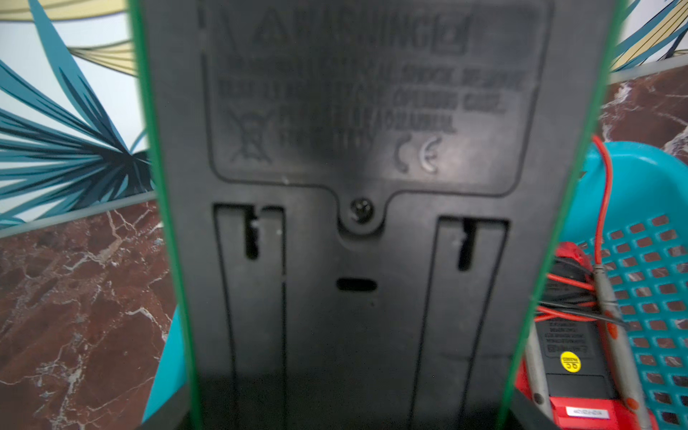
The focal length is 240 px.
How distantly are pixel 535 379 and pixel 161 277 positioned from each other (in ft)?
1.243

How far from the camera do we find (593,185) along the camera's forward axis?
19.4 cm

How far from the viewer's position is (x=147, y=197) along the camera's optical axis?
0.362 m

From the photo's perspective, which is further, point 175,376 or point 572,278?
point 572,278

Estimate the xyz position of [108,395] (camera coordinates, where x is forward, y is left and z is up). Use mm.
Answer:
(247, 241, -175)

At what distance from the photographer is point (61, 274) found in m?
0.312

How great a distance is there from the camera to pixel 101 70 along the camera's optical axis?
234 millimetres

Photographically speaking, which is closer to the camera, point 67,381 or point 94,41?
point 94,41

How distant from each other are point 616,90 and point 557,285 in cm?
33.2

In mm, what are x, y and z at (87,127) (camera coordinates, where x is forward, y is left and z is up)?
(276, 294, 93)

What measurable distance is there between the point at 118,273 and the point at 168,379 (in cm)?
23.3

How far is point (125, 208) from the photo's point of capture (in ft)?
1.128

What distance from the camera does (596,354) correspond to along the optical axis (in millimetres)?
171

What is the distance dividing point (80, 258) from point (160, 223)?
0.110 metres

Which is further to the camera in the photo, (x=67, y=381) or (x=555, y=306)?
(x=67, y=381)

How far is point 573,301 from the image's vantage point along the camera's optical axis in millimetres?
179

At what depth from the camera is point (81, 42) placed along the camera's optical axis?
21.2 centimetres
